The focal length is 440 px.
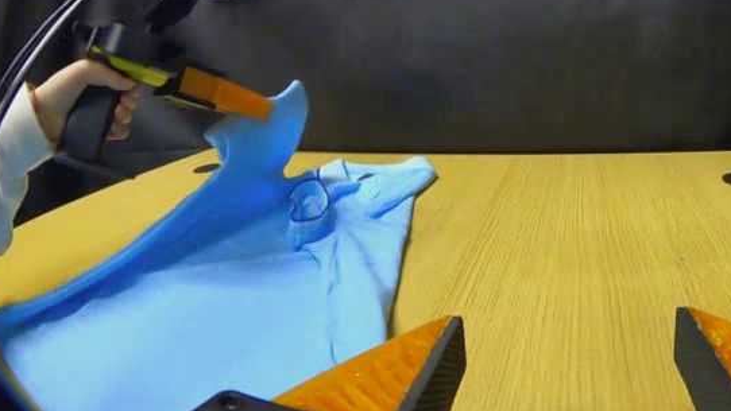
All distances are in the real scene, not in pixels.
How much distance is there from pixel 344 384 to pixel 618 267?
26.8 cm

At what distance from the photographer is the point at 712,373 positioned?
8.3cm

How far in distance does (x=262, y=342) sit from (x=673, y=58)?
2.087ft

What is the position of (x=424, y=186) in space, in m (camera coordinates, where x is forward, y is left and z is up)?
(0.547, -0.075, 0.027)

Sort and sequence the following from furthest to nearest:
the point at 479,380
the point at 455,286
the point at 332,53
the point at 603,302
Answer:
1. the point at 332,53
2. the point at 455,286
3. the point at 603,302
4. the point at 479,380

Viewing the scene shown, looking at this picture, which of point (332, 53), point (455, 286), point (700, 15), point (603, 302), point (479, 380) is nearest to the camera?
point (479, 380)

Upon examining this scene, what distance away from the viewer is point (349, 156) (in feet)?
2.441

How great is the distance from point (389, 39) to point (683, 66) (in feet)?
1.507

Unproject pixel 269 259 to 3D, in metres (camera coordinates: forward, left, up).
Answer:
(0.414, 0.098, -0.060)

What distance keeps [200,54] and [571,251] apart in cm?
77.4

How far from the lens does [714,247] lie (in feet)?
0.884

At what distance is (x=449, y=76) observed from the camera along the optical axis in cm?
62.3

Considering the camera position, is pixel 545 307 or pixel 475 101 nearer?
pixel 545 307

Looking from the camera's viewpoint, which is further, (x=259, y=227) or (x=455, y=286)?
(x=259, y=227)

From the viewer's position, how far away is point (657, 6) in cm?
43.5

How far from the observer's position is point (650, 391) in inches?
6.92

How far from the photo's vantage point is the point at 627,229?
0.342 meters

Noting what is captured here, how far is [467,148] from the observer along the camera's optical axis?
672 mm

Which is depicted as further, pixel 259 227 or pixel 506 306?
pixel 259 227

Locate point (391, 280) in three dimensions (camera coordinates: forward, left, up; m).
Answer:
(0.346, -0.018, -0.068)

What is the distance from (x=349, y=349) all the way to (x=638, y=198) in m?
0.348

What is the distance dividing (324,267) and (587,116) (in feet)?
1.496

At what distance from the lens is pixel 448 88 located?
2.079 ft
